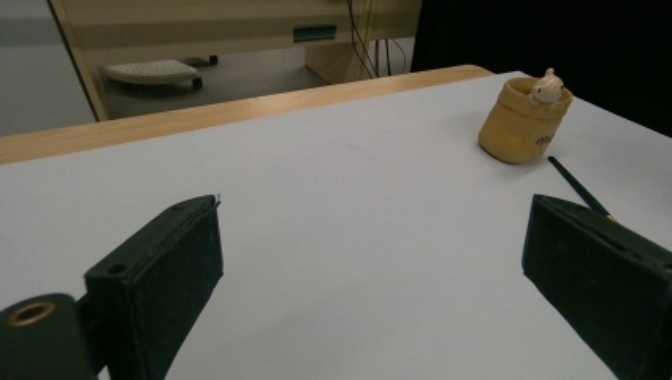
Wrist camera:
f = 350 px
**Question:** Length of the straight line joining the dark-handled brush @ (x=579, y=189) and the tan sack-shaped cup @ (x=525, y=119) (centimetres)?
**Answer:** Best guess: 9.5 cm.

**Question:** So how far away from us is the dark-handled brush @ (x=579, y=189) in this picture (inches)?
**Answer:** I'd say 14.4 in.

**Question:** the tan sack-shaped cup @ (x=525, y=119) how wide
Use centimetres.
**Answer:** Close to 7.1 cm.

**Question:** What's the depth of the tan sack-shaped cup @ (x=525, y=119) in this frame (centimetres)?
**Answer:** 36.4 cm.

